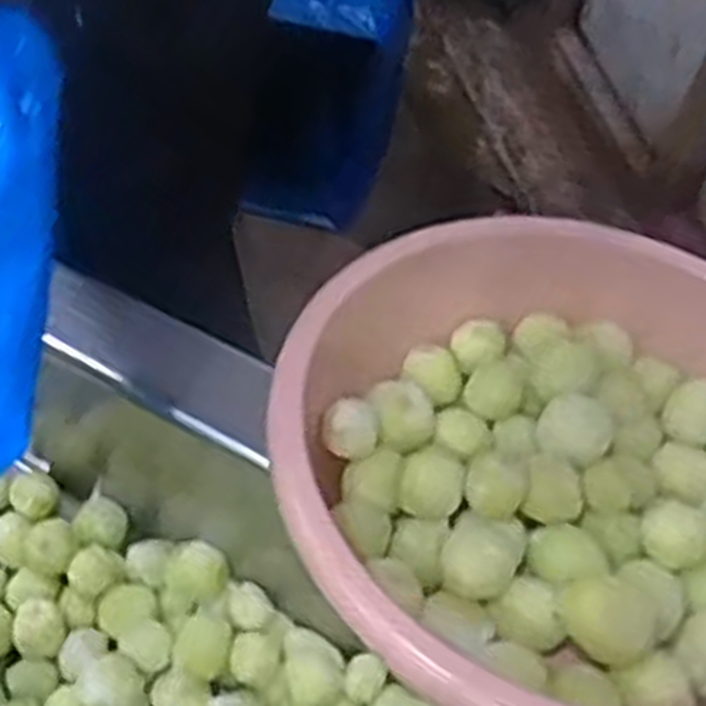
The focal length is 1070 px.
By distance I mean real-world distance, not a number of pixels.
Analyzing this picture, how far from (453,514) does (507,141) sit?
151.6cm

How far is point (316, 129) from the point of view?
1891mm

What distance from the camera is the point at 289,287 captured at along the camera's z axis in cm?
175.2

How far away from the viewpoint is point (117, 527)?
2.085ft

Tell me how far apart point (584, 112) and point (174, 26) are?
739 mm

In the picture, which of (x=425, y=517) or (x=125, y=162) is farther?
(x=125, y=162)

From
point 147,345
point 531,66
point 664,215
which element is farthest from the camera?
point 531,66

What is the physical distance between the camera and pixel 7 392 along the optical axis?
40.0cm

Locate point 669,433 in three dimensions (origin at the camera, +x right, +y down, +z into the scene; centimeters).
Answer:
(14.0, 3.5, 52.1)

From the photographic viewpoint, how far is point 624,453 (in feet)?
1.711

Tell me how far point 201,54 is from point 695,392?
1470 millimetres

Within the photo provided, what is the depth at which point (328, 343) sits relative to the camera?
1.736 ft

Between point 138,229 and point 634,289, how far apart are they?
1.422 meters

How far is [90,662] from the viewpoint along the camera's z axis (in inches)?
22.30

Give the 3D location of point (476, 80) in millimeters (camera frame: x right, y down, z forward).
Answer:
(228, -512, 2037)

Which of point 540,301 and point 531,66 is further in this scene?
point 531,66

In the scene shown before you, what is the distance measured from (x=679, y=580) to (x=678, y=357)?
0.346 ft

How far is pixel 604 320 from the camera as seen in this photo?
1.748 feet

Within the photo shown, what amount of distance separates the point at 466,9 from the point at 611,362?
1805 millimetres

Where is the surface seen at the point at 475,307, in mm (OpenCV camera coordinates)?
(58, -23, 541)

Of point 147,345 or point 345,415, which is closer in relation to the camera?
point 345,415

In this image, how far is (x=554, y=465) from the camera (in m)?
0.490

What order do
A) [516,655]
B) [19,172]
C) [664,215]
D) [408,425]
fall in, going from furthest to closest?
[664,215], [408,425], [516,655], [19,172]
